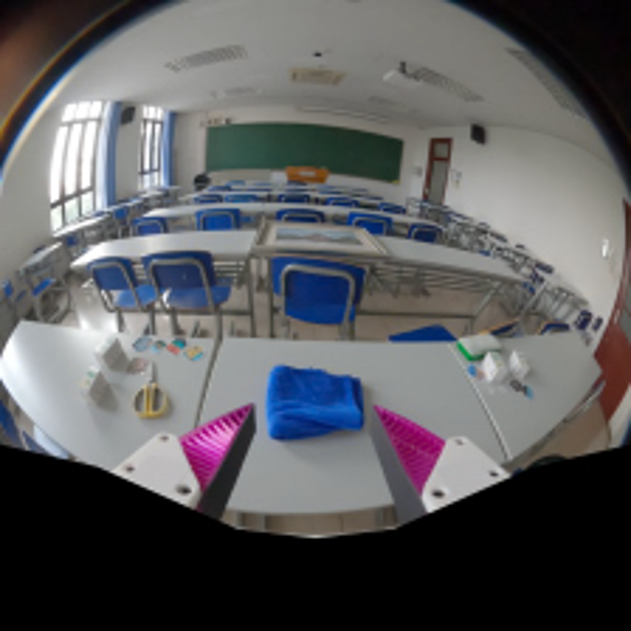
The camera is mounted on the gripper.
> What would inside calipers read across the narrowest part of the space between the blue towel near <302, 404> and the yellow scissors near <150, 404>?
19.9 cm
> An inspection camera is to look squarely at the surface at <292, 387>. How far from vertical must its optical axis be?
20°
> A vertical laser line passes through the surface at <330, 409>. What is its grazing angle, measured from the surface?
56°
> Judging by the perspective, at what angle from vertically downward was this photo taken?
55°
